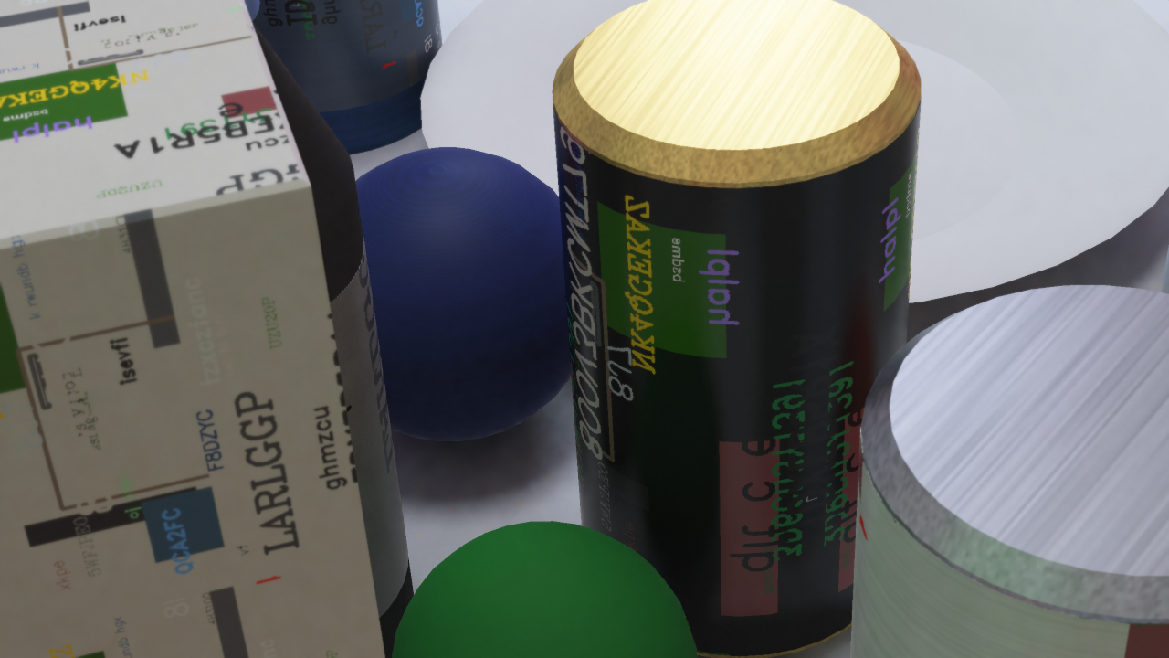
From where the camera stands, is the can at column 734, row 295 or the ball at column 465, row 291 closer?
can
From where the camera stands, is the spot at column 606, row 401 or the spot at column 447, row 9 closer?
spot at column 606, row 401
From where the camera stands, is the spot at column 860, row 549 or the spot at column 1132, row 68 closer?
spot at column 860, row 549
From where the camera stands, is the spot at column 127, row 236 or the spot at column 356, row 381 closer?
spot at column 127, row 236
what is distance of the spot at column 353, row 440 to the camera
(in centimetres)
37.3
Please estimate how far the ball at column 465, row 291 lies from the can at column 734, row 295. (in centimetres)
9.2
